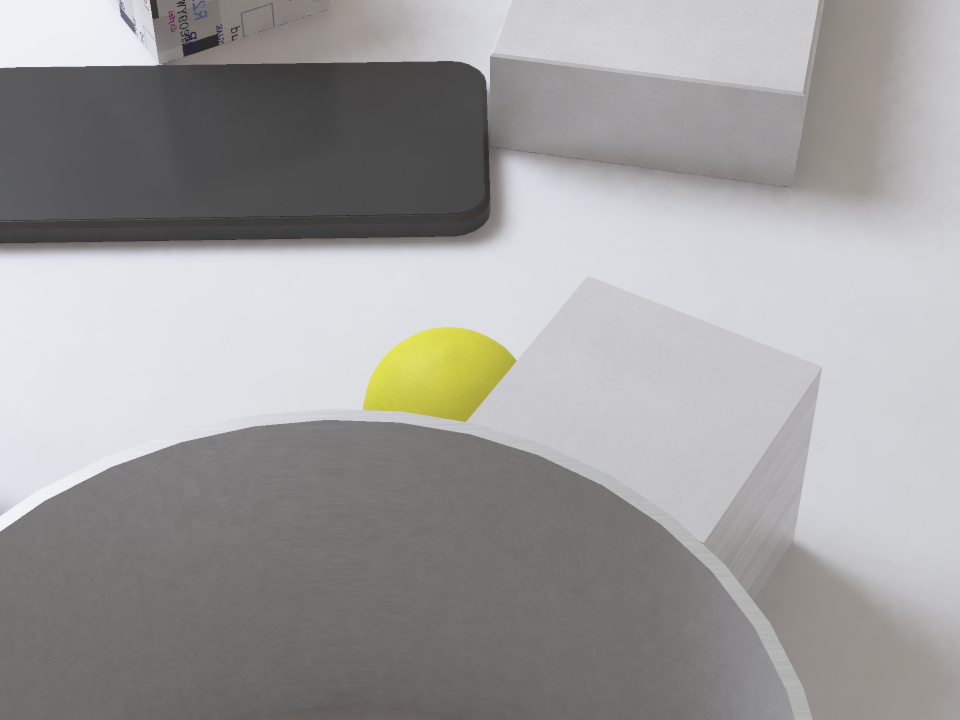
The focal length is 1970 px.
depth order point [870, 558] vs point [323, 137] - farther: point [323, 137]
depth order point [495, 165] vs point [640, 686] - farther: point [495, 165]
depth order point [956, 665] vs point [366, 430] - farther: point [956, 665]
dist point [640, 686] to point [366, 430] (cm): 7.7
